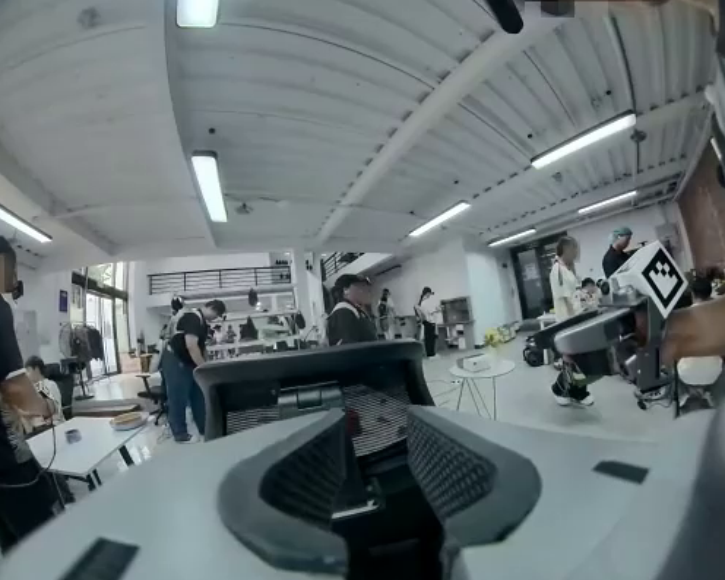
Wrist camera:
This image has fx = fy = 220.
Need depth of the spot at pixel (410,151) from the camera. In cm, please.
About 220 cm
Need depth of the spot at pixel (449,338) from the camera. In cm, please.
About 498 cm
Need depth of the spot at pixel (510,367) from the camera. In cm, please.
About 138 cm
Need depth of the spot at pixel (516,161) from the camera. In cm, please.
About 232 cm
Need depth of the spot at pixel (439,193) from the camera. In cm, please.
About 317 cm
